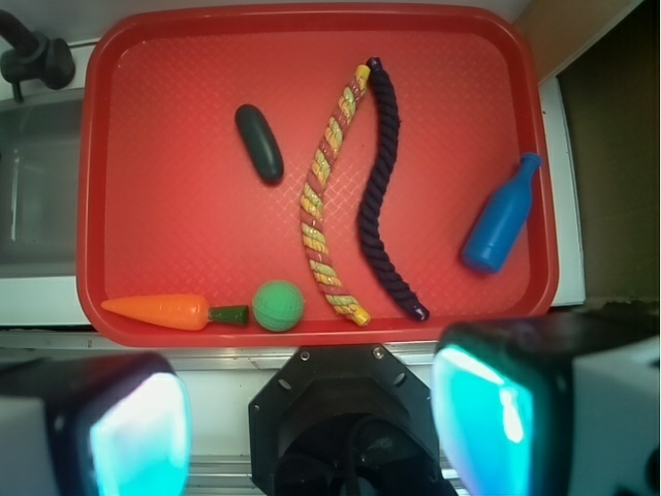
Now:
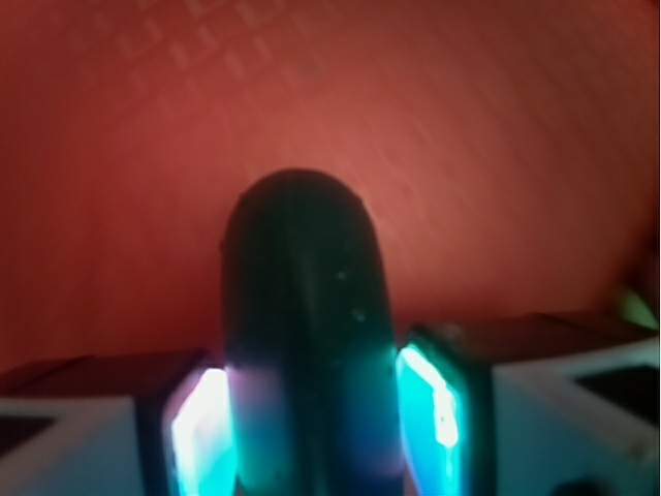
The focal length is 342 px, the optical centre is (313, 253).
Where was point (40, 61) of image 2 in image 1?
[175, 100]
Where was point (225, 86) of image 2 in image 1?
[225, 97]
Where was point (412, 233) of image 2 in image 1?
[280, 121]
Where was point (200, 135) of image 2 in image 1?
[222, 110]
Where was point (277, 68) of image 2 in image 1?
[237, 90]
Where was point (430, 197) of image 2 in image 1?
[282, 111]
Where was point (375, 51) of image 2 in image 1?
[260, 80]
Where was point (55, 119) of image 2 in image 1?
[183, 114]
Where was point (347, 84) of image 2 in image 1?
[255, 90]
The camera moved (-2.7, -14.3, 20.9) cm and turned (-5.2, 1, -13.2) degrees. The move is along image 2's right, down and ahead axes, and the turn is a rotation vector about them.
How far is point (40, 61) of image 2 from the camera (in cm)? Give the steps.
In image 1: (175, 100)
Lens distortion: too large to triangulate
Estimated depth ≈ 7.2 cm
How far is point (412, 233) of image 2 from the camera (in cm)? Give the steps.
In image 1: (280, 121)
Lens distortion: small
Corrected for the turn = (280, 121) rotated by (5.2, -1, 13.2) degrees = (309, 79)
Parallax in y = 79 - 233 = -154 px
Pixels from centre = 79 - 253 = -174 px
Depth = (focal length × move down - pixels from centre × move ahead) / parallax = (342 × (-14.3) - (-174) × 20.9) / (-154) = (-4890.6 - (-3636.6)) / (-154) = -1254 / (-154) = 8.1 cm
